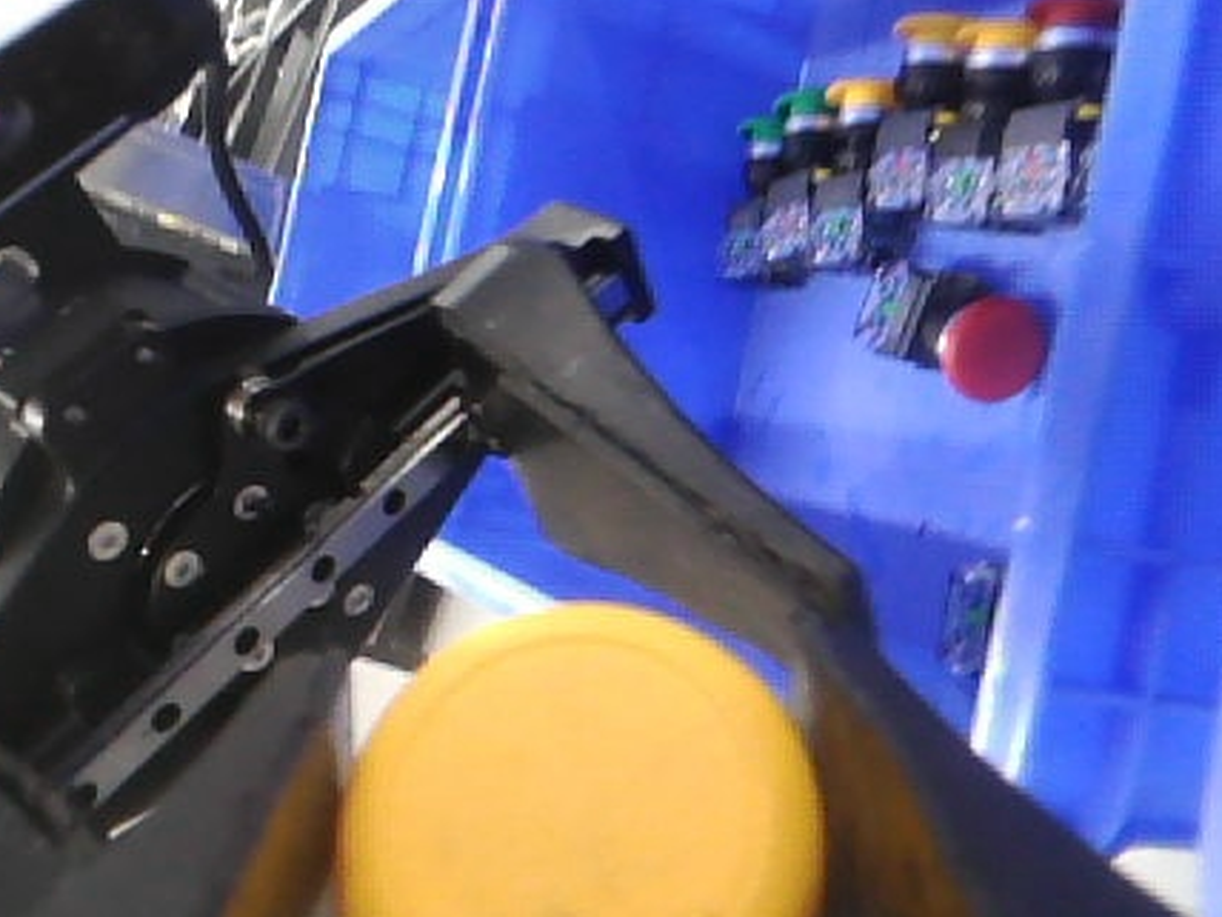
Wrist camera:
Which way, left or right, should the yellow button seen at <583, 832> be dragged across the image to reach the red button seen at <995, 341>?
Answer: Right.
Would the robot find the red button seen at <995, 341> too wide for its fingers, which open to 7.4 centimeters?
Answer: No.
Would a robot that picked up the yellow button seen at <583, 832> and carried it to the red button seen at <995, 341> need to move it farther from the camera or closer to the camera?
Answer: Farther.
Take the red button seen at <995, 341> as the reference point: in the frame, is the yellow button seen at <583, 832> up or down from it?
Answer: Down.
